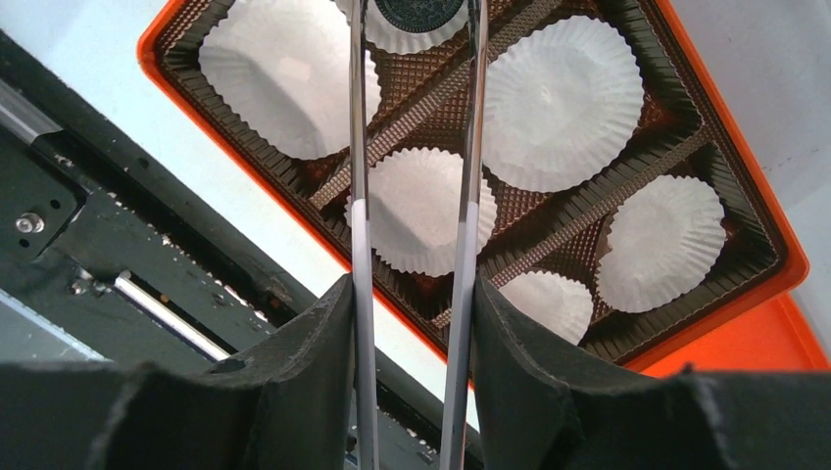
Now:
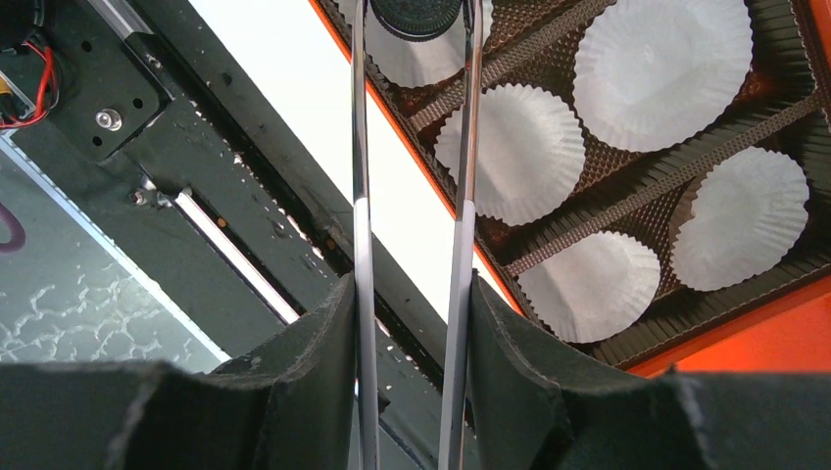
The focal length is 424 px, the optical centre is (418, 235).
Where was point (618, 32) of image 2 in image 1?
[512, 79]
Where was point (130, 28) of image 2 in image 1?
[35, 133]
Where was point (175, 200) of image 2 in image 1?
[114, 284]
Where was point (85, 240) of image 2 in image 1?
[36, 331]
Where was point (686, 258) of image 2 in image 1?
[617, 282]
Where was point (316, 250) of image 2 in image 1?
[258, 313]
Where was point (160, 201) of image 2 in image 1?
[99, 288]
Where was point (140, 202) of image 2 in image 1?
[79, 292]
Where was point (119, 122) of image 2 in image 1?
[41, 224]
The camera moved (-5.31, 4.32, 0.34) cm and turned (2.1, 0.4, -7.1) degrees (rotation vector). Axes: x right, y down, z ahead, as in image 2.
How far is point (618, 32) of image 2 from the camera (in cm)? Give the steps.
Same point in image 1: (512, 79)
Lens distortion: small
With the camera's turn undone = (512, 79) rotated by (-2.1, -0.4, 7.1) degrees = (525, 109)
Disparity in x = 525 − 618 = -93 px
Pixels from centre = 525 − 418 = 107 px
Depth = (focal length × move right − pixels from centre × move ahead) / disparity = (424 × (-5.31) − 107 × 0.34) / (-93) = (-2251.44 − 36.38) / (-93) = -2287.82 / (-93) = 24.6 cm
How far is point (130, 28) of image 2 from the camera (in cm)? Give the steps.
Same point in image 1: (35, 133)
Lens distortion: small
With the camera's turn undone = (35, 133) rotated by (-2.1, -0.4, 7.1) degrees = (48, 102)
Disparity in x = 48 − 130 = -82 px
Pixels from centre = 48 − 418 = -370 px
Depth = (focal length × move right − pixels from centre × move ahead) / disparity = (424 × (-5.31) − (-370) × 0.34) / (-82) = (-2251.44 − (-125.8)) / (-82) = -2125.64 / (-82) = 25.9 cm
